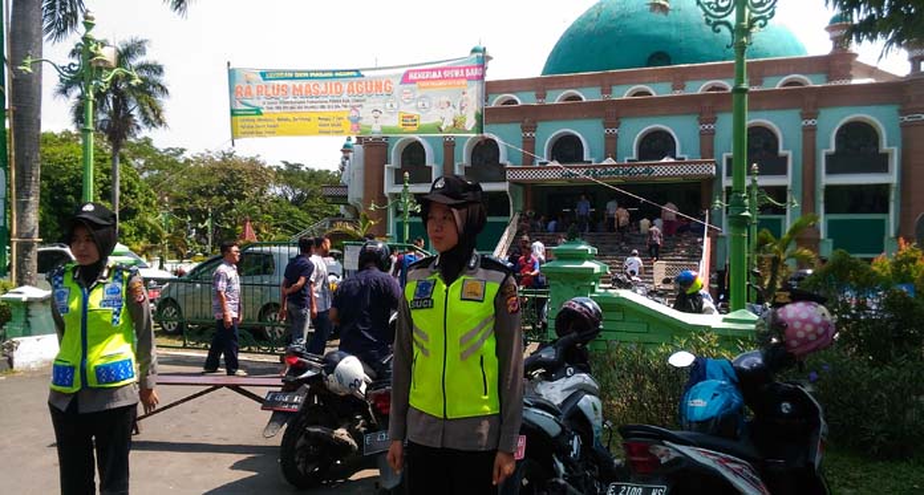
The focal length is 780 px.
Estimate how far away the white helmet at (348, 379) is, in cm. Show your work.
Endpoints: (359, 359), (333, 392)
Real size ≈ 27.2 cm
Size in pixels = √((359 − 333)² + (392 − 359)²) = 42 px
Distance = focal length × real size ÷ size in pixels = 780 × 27.2 ÷ 42 = 505.1 cm
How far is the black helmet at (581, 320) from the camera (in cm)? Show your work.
Endpoints: (554, 318), (602, 318)
Real size ≈ 28.6 cm
Size in pixels = 602 − 554 = 48 px
Distance = focal length × real size ÷ size in pixels = 780 × 28.6 ÷ 48 = 464.8 cm
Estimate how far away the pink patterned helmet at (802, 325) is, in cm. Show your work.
Endpoints: (781, 335), (834, 319)
Real size ≈ 28.7 cm
Size in pixels = √((834 − 781)² + (335 − 319)²) = 55 px
Distance = focal length × real size ÷ size in pixels = 780 × 28.7 ÷ 55 = 407.0 cm
